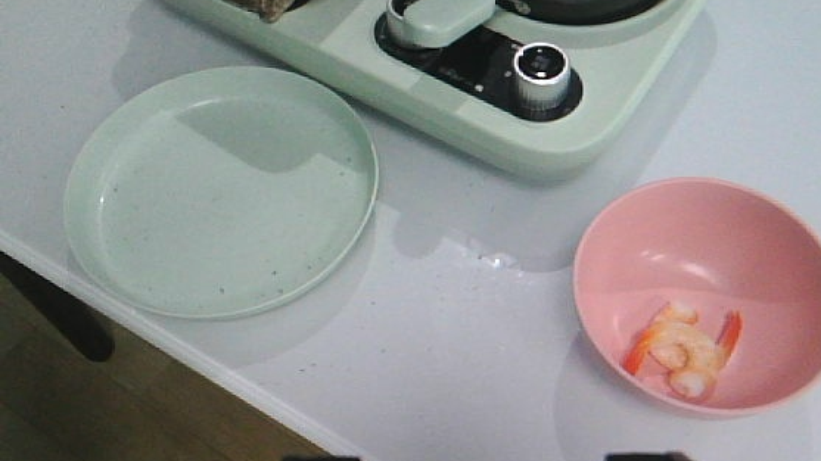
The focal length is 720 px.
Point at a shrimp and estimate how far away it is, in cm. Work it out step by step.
Position in the image: (693, 358)
Edge pixels: (649, 325), (724, 363)
Size in pixels = √((724 − 649)² + (363 − 325)²) = 84 px
Physical size ≈ 4.4 cm
Distance = focal length × physical size ÷ size in pixels = 720 × 4.4 ÷ 84 = 37.7 cm
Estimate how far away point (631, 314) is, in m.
0.408
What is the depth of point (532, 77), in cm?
40.1
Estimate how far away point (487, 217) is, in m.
0.452
